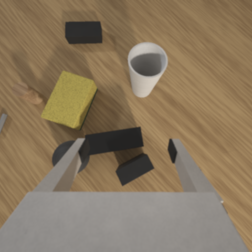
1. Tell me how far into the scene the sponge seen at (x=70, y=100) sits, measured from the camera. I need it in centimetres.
The depth is 27.3 cm.
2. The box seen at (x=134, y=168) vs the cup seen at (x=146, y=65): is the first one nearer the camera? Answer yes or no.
yes
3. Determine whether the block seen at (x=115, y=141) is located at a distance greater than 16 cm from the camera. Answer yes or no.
yes
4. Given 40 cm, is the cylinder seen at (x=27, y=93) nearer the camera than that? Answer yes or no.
yes
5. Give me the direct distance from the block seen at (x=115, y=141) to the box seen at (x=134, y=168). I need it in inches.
It comes to 2.5 in.
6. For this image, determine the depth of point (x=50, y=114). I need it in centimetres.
Maybe 26.9 cm.
